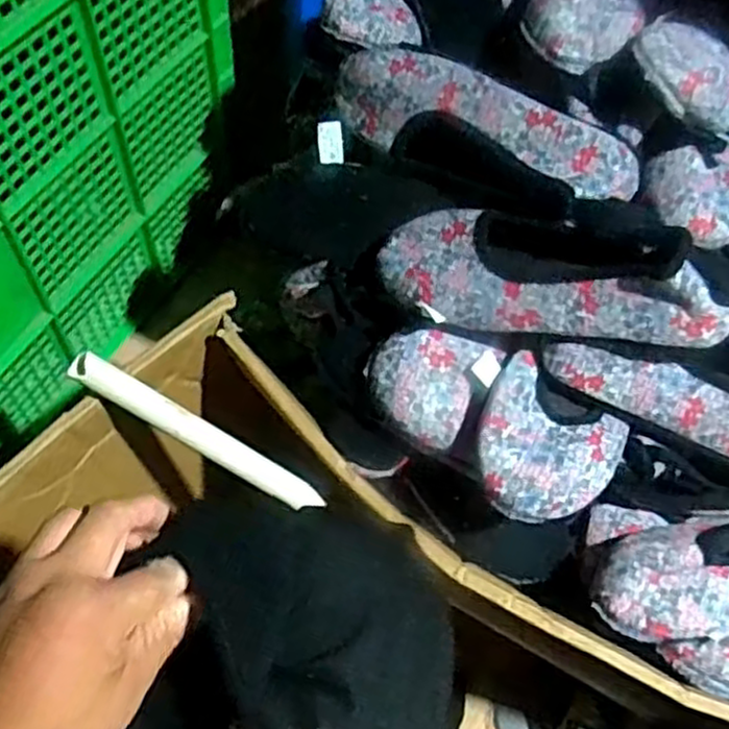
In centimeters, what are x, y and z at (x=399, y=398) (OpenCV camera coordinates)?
(2.7, 2.6, 59.7)

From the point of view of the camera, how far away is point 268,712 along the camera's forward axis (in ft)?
1.138

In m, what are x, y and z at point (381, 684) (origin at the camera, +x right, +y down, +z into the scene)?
(0.008, 0.157, 0.386)

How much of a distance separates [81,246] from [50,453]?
0.299 metres

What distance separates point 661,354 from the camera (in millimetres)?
590

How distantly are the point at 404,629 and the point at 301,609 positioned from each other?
0.057 m

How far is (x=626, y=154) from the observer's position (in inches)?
23.42

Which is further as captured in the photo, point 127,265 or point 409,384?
point 127,265

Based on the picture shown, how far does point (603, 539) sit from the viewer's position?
0.637 m

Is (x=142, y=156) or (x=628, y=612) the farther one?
(x=142, y=156)

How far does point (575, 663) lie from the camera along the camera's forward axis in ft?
2.142

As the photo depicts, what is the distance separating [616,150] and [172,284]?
61.6cm

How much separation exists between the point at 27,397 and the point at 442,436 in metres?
0.510

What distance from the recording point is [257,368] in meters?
0.646

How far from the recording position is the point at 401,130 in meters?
0.651

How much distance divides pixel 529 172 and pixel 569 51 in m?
0.104

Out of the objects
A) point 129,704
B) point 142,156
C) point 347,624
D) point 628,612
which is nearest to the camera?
point 129,704

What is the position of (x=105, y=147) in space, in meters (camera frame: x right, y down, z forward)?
(-0.260, -0.218, 0.791)

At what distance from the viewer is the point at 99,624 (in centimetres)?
32.8

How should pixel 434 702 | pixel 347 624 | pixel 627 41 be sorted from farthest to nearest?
pixel 627 41
pixel 434 702
pixel 347 624

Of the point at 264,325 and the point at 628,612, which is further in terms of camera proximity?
the point at 264,325

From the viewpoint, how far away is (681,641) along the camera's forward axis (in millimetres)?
574

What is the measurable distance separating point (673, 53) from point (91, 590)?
544mm
